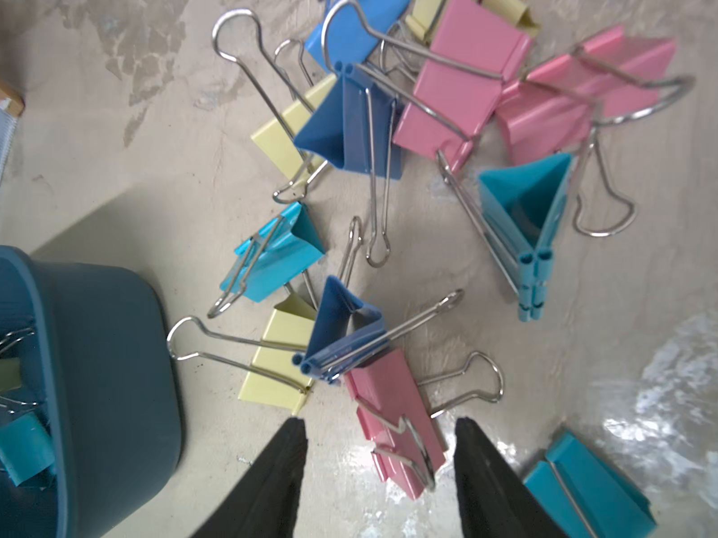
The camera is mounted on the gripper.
Along the approach direction, how far must the gripper still advance to reach the pink clip located at (401, 405)? [mm] 29 millimeters
sideways offset the pink clip located at (401, 405) vs gripper
[mm] Right 9 millimeters
